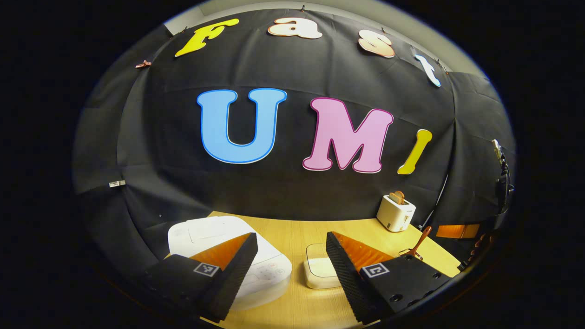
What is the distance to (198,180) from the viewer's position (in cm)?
55.2

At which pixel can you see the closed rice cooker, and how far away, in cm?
(267, 265), 21.2 cm

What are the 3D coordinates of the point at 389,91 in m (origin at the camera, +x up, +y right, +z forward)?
(0.334, 0.383, 0.435)

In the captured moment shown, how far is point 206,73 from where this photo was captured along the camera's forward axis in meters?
0.386

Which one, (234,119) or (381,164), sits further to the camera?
(381,164)

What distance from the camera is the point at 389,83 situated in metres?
0.422

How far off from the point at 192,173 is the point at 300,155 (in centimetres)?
46.0

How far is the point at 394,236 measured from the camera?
1.627ft

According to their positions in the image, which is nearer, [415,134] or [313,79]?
[313,79]

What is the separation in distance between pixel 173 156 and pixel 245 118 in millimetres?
375

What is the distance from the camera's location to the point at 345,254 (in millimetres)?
87

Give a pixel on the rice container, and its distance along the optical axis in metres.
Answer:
[321, 272], 0.320 metres

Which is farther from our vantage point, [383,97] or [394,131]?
[394,131]

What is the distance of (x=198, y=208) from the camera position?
627 mm

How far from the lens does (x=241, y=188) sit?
581mm

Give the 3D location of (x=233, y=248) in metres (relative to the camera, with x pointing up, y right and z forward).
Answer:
(-0.080, -0.049, 0.099)

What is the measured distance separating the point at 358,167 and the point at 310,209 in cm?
30.1

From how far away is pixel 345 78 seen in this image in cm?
42.4

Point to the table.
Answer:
(293, 230)

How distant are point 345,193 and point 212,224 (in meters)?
0.536
